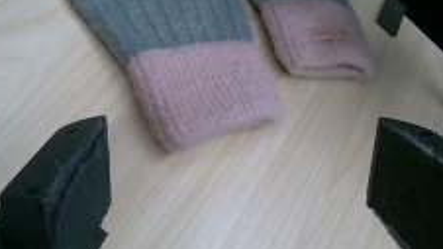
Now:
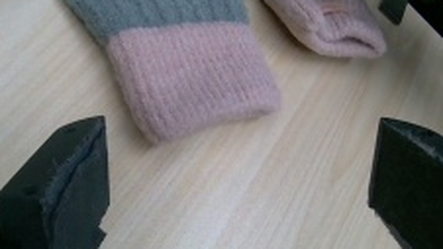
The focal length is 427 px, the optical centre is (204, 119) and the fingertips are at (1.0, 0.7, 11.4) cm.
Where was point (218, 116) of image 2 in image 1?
[226, 126]
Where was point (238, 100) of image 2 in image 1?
[244, 112]
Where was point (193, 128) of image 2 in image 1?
[204, 137]
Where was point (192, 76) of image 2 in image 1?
[203, 90]
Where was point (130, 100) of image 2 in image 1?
[148, 113]
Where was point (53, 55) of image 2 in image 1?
[81, 75]
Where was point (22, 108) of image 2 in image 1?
[55, 122]
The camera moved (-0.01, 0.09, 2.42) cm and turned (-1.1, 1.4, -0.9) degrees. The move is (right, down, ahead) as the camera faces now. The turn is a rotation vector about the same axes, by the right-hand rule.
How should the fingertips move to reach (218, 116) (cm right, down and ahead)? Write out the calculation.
Match in image 1: (226, 126)
Lens distortion: small
Without the rotation = (226, 126) rotated by (1.1, -1.4, 0.9) degrees = (215, 118)
Shift in x = 215 − 218 = -3 px, too small to triangulate
Depth ≈ 19.1 cm
Right of the camera = (x − centre x) × depth ÷ focal length = (218 − 204) × 19.1 ÷ 427 = 0.6 cm
Down from the camera = (y − centre y) × depth ÷ focal length = (116 − 119) × 19.1 ÷ 427 = -0.1 cm
From the fingertips = (right, down, depth) − fingertips = (0.6, -0.1, 19.1) − (1.0, 0.7, 11.4) = (-0.4, -0.8, 7.7) cm
Would the fingertips close on that exact spot? no
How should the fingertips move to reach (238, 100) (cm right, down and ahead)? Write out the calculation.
Match in image 1: (244, 112)
Lens distortion: small
Without the rotation = (244, 112) rotated by (1.1, -1.4, 0.9) degrees = (234, 104)
Shift in x = 234 − 238 = -4 px, too small to triangulate
Depth ≈ 19.8 cm
Right of the camera = (x − centre x) × depth ÷ focal length = (238 − 204) × 19.8 ÷ 427 = 1.6 cm
Down from the camera = (y − centre y) × depth ÷ focal length = (100 − 119) × 19.8 ÷ 427 = -0.9 cm
From the fingertips = (right, down, depth) − fingertips = (1.6, -0.9, 19.8) − (1.0, 0.7, 11.4) = (0.6, -1.6, 8.4) cm
Would the fingertips close on that exact spot? no
